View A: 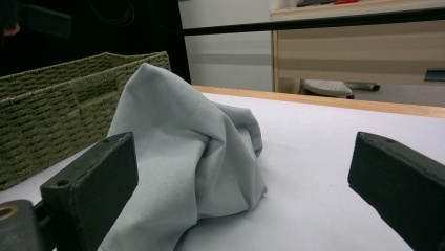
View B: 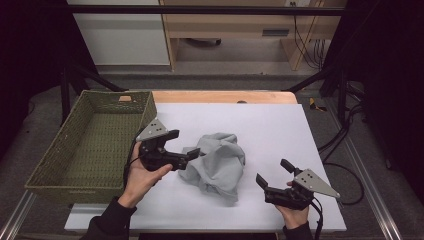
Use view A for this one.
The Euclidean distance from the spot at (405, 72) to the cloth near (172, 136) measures 1.46 m.
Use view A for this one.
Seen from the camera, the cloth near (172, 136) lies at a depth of 0.21 m.
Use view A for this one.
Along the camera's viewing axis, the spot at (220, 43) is 1.69 m out.
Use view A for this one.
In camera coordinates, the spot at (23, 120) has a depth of 0.34 m.
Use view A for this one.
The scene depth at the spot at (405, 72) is 1.21 m.
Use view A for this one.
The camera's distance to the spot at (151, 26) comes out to 1.54 m.
